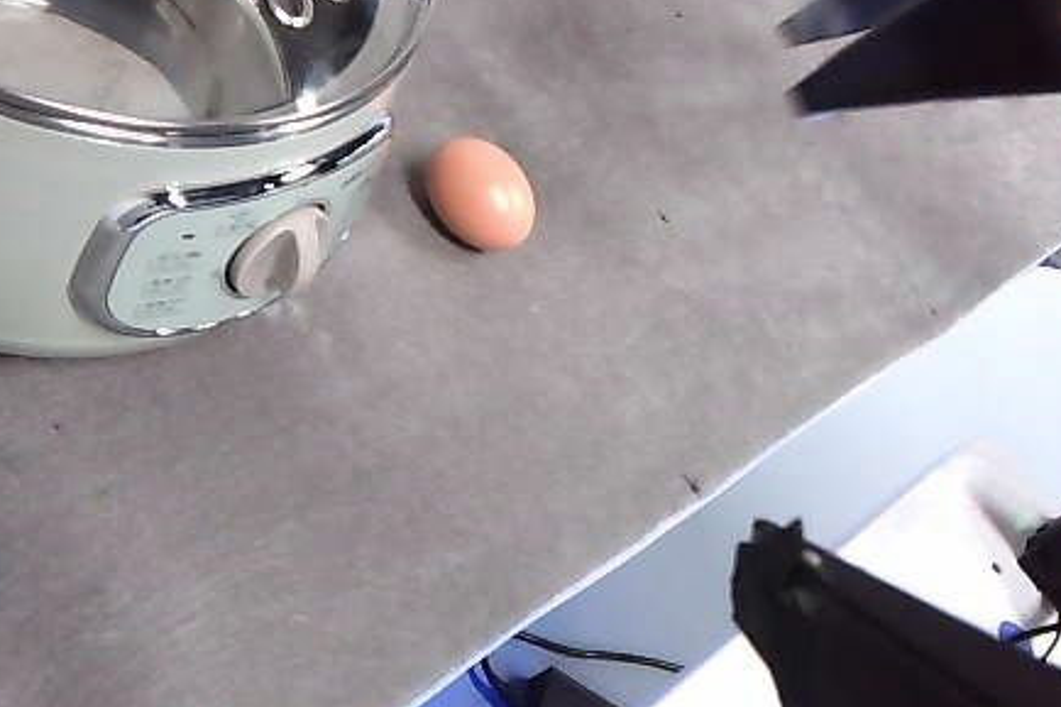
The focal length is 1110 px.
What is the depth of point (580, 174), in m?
0.596
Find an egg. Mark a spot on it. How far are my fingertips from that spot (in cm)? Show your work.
Where the fingertips would meet: at (369, 563), depth ≈ 13.3 cm
Egg: at (480, 189), depth ≈ 52.0 cm
Forward = object depth − fingertip depth = 52.0 − 13.3 = 38.7 cm
Right of the fingertips ≈ 5.2 cm
Down from the fingertips ≈ -9.7 cm
Total distance = √(forward² + right² + down²) = √(38.7² + 5.2² + (-9.7)²) = 40.2 cm
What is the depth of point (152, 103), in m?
0.478
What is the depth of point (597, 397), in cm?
51.3
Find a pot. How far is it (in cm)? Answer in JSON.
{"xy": [35, 37], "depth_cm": 46.9}
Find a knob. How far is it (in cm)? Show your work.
Pixel: (284, 253)
Opposite edges: (229, 283), (329, 233)
Size in the image = √((329 − 229)² + (283 − 233)²) = 112 px
Physical size ≈ 3.8 cm
Distance from the camera = focal length × physical size / size in the image = 1110 × 3.8 / 112 = 37.7 cm
